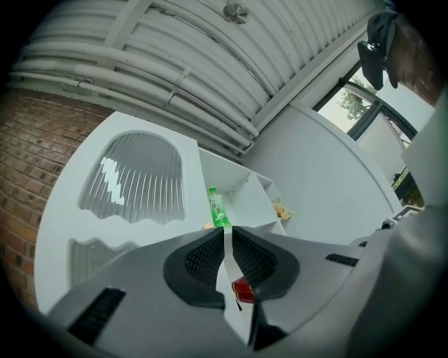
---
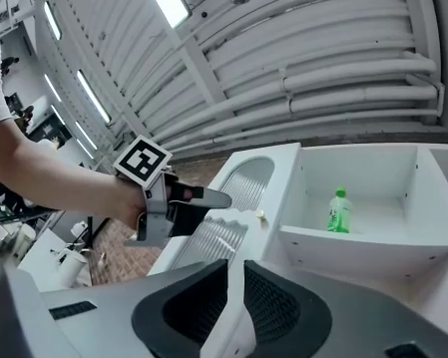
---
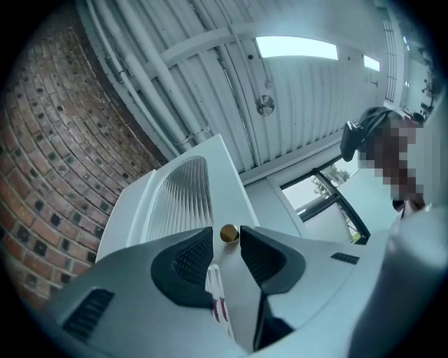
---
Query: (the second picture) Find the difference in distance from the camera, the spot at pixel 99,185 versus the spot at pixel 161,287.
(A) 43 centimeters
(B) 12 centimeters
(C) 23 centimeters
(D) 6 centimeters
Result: (B) 12 centimeters
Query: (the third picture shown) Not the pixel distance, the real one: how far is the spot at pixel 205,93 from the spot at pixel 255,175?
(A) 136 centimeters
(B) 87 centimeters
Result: (A) 136 centimeters
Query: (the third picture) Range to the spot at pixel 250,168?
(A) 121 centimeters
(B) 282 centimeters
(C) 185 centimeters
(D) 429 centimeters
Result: (C) 185 centimeters
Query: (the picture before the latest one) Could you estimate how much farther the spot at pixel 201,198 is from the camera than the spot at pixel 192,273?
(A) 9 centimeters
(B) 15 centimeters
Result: (B) 15 centimeters
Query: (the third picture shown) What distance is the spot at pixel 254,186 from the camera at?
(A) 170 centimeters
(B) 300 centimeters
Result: (A) 170 centimeters
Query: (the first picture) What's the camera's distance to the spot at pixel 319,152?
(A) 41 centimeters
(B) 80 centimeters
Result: (B) 80 centimeters
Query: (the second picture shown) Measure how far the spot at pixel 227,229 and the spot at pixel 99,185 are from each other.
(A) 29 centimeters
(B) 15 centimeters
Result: (A) 29 centimeters
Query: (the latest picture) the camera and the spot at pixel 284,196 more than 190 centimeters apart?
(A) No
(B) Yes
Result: (A) No
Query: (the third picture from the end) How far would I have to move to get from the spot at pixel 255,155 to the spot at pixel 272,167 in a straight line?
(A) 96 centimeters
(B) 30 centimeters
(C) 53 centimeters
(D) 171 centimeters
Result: (B) 30 centimeters
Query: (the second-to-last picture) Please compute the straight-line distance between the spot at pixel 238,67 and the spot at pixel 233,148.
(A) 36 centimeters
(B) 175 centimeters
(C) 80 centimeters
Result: (C) 80 centimeters
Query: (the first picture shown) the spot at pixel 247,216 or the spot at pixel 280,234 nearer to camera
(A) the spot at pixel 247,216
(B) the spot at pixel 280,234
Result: (B) the spot at pixel 280,234
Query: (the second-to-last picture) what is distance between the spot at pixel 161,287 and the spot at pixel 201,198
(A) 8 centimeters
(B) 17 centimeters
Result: (B) 17 centimeters
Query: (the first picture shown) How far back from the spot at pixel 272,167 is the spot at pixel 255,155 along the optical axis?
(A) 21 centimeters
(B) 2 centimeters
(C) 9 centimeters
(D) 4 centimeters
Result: (A) 21 centimeters
